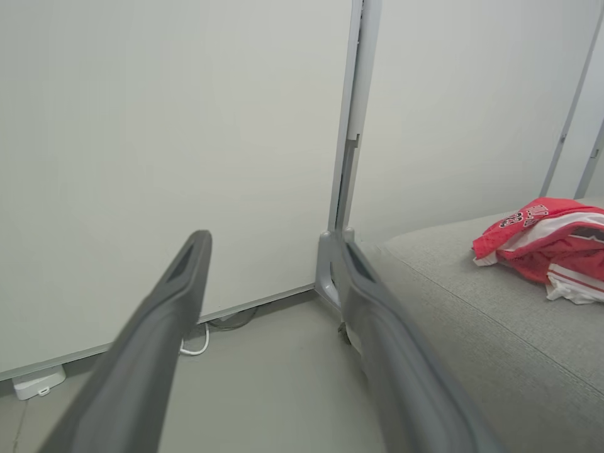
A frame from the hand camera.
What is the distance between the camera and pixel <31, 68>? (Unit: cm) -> The depth is 41.7 centimetres.
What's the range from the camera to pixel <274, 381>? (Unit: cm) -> Estimated at 70.1 centimetres.
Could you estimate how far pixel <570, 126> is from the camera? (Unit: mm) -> Close to 1235 millimetres.
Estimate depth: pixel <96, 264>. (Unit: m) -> I'd estimate 0.578 metres.
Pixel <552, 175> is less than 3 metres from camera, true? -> Yes
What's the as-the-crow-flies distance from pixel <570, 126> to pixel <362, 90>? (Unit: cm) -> About 104.0 centimetres.
